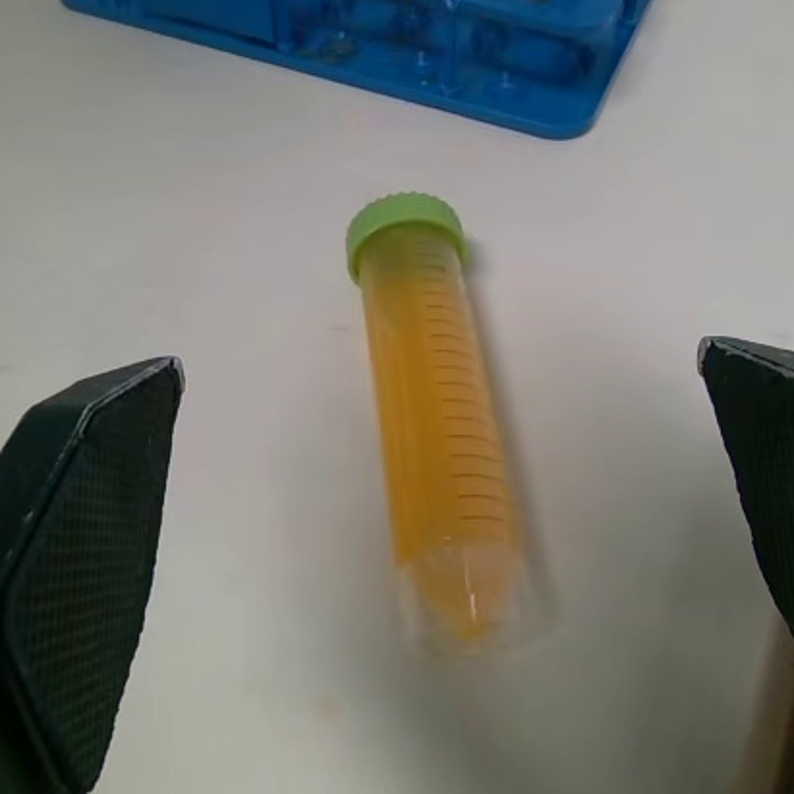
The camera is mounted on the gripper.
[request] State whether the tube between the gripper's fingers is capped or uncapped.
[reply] Capped
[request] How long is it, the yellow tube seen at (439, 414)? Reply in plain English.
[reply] I'd put the yellow tube seen at (439, 414) at 12cm.
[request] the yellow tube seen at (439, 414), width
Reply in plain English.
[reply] roughly 3cm
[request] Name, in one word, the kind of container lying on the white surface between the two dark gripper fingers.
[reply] tube
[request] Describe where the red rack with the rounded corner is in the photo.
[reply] The rack-like object with the rounded corner is blue, not red, and it is at the top of the photo.
